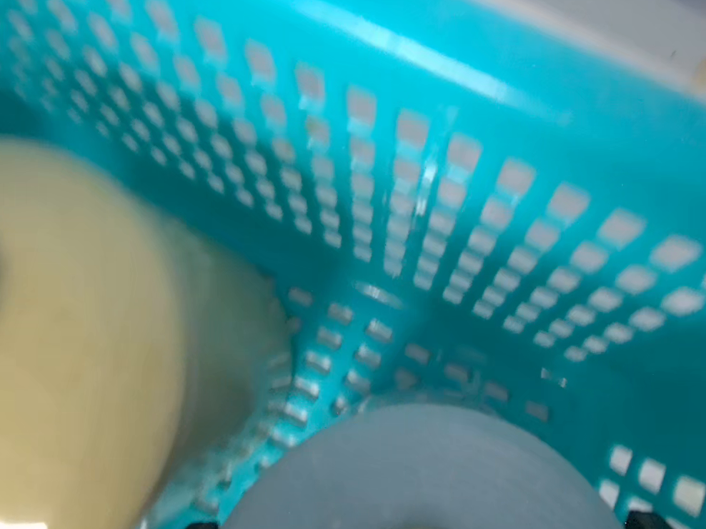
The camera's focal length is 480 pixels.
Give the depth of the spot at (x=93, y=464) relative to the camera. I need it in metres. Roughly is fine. Approximately 0.09 m.
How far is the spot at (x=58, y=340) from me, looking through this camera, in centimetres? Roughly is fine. It's roughly 9 cm from the lens.
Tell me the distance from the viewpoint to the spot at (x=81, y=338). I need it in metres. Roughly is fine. Around 0.09 m.
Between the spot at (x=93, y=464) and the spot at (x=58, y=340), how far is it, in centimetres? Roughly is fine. Straight line: 2 cm.
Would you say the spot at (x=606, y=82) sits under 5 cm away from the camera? nope
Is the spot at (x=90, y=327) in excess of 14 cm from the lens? nope
